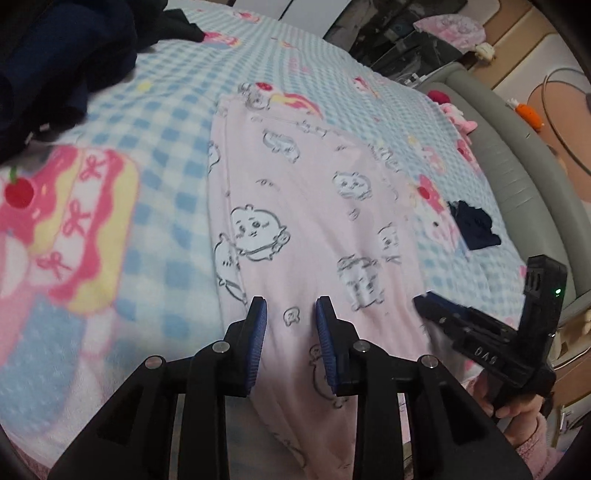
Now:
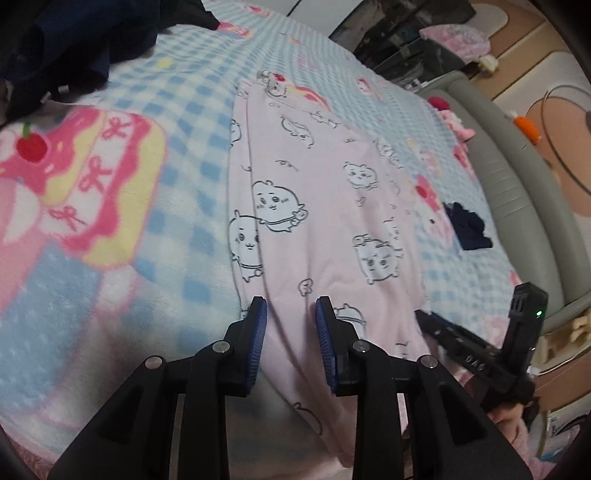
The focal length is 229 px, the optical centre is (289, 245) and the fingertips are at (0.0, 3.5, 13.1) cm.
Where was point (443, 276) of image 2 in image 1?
[447, 282]
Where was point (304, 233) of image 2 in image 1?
[286, 256]
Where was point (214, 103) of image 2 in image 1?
[190, 127]
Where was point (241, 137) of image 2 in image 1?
[219, 160]
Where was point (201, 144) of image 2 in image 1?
[176, 174]
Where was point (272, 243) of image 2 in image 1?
[252, 272]
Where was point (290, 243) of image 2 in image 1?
[271, 272]
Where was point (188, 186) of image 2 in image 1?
[162, 222]
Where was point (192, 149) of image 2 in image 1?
[167, 181]
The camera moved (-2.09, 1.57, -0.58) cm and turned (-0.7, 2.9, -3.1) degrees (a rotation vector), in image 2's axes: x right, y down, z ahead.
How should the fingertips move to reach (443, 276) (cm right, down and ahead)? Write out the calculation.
Match in image 1: (447, 282)
Lens distortion: noticeable, but triangulation still works here
With the camera's turn undone = (447, 282) rotated by (0.7, -2.9, 3.1) degrees = (428, 286)
Shift in x = 428 - 443 = -15 px
Pixels from centre = 428 - 289 = 139 px
Depth = (focal length · move right - pixels from centre · move ahead) / shift = (229 · (-2.09) - 139 · (-0.58)) / (-15) = (-478.61 - (-80.62)) / (-15) = -397.99 / (-15) = 26.5 cm
Right of the camera ≈ 21.5 cm
Down from the camera ≈ 4.2 cm
Offset = (right, down, depth) - fingertips = (21.5, 4.2, 26.5) - (0.0, 3.5, 13.1) = (21.5, 0.7, 13.4) cm
Between the fingers? no
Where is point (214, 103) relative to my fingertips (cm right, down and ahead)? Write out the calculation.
Match in image 1: (190, 127)
Lens distortion: noticeable, but triangulation still works here
With the camera's turn undone = (190, 127) rotated by (0.7, -2.9, 3.1) degrees = (182, 115)
Shift in x = 182 - 214 = -32 px
Pixels from centre = 182 - 289 = -107 px
Depth = (focal length · move right - pixels from centre · move ahead) / shift = (229 · (-2.09) - (-107) · (-0.58)) / (-32) = (-478.61 - 62.06) / (-32) = -540.67 / (-32) = 16.9 cm
Right of the camera ≈ -6.8 cm
Down from the camera ≈ -12.8 cm
Offset = (right, down, depth) - fingertips = (-6.8, -12.8, 16.9) - (0.0, 3.5, 13.1) = (-6.8, -16.3, 3.8) cm
Between the fingers? no
